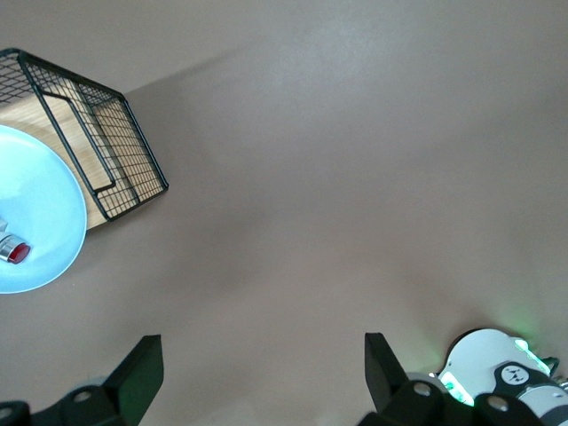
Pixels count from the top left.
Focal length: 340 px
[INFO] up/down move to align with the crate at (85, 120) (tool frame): 5 inches up
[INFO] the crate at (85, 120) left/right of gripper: left
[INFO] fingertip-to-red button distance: 14 inches
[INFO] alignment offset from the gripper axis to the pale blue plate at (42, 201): 10 inches left and 2 inches up
